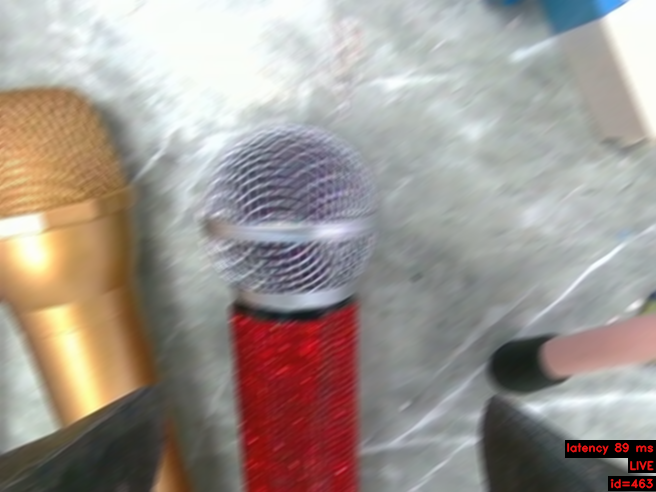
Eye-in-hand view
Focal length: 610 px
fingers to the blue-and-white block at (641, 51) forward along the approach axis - 9.2 cm
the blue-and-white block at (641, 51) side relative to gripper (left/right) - right
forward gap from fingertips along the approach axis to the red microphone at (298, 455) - 0.8 cm
